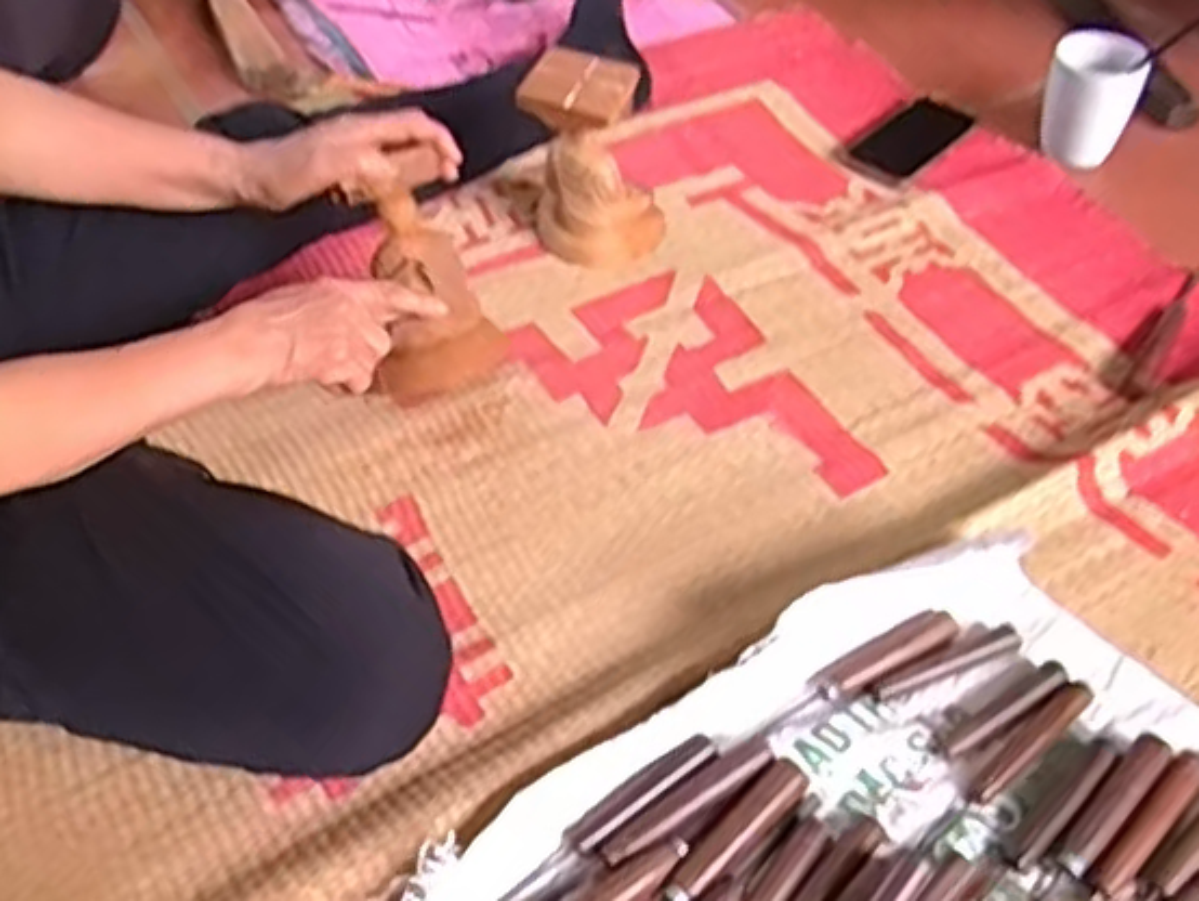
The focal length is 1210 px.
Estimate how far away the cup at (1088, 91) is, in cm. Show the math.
Opposite edges: (1114, 30), (1063, 167)
Real size across the line of sight: about 14.2 cm
Apparent size = sqrt((1114 - 1063)^2 + (167 - 30)^2) = 146 px
Distance from the camera = focal length * real size / apparent size = 1210 * 14.2 / 146 = 117.7 cm
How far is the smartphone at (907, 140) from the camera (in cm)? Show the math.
Opposite edges: (860, 172), (949, 104)
Real size across the line of sight: about 11.0 cm
Apparent size = sqrt((949 - 860)^2 + (172 - 104)^2) = 112 px
Distance from the camera = focal length * real size / apparent size = 1210 * 11.0 / 112 = 118.8 cm
